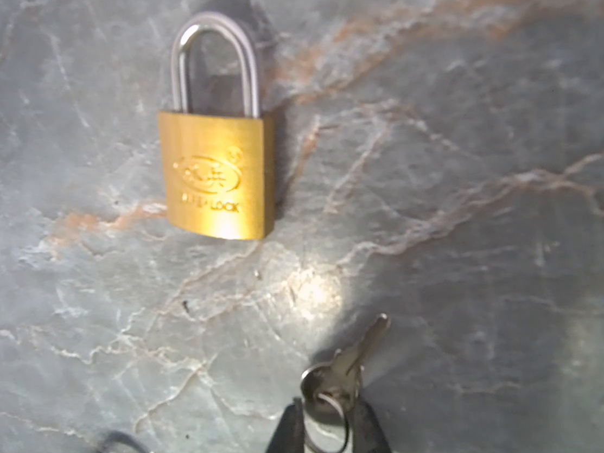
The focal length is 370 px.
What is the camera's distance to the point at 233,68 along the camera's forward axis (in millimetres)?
77

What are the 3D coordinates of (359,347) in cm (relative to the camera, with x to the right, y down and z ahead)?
(1.5, 2.8, 8.9)

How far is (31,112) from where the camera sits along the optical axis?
107mm

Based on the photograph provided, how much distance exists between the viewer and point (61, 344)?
5.35 inches

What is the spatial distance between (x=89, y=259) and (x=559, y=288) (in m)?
0.125

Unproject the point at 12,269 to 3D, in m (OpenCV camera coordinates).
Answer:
(-0.098, 0.013, 0.133)

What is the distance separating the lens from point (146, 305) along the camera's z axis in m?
0.114

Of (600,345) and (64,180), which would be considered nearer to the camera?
(600,345)

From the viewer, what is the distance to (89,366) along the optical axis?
0.439 ft

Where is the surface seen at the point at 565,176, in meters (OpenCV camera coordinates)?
(0.048, -0.009, 0.063)

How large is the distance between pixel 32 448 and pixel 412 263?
18.4 centimetres

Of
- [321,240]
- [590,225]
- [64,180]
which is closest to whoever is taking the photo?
[590,225]

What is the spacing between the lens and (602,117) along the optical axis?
58 millimetres

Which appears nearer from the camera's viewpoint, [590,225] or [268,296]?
[590,225]

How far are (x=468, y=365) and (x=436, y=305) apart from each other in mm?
15

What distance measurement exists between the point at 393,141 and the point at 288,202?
0.027 metres

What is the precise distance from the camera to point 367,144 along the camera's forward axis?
0.244 feet

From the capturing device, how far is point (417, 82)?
67 millimetres

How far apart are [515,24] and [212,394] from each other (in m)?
0.117

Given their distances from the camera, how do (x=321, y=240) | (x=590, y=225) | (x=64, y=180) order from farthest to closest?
(x=64, y=180) → (x=321, y=240) → (x=590, y=225)

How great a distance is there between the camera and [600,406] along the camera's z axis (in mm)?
73

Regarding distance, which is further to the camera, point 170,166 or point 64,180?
point 64,180

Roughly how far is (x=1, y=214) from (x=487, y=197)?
0.475 feet
